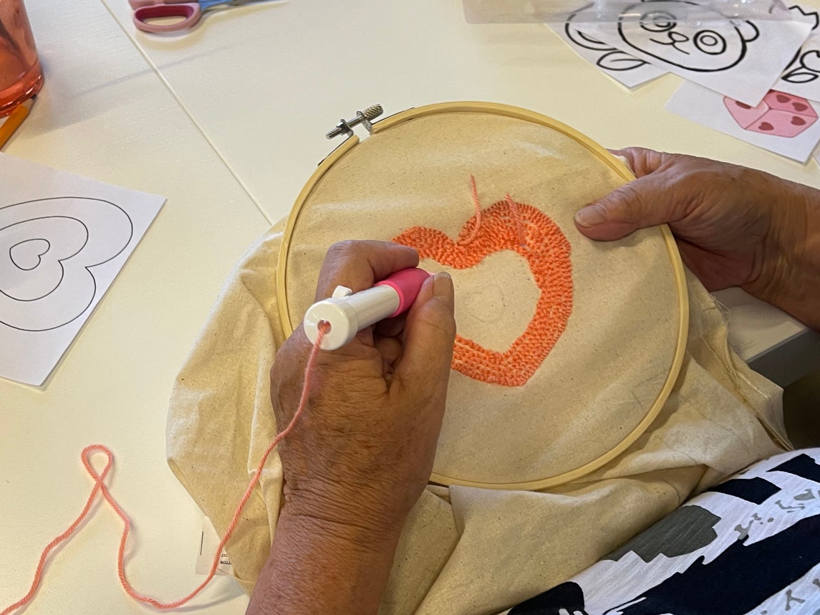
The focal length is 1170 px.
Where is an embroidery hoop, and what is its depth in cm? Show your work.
Location: (586, 148)
Endpoints: (350, 135), (657, 413)
Apparent span = √((657 - 350)² + (413 - 135)²) = 414 px
Actual span ≈ 20.9 cm
Distance = focal length × actual span / apparent span = 1170 × 20.9 / 414 = 59.1 cm
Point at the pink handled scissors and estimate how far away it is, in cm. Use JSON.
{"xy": [180, 6], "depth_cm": 74.2}
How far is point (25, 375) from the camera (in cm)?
58.0
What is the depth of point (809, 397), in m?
1.19
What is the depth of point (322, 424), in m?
0.52
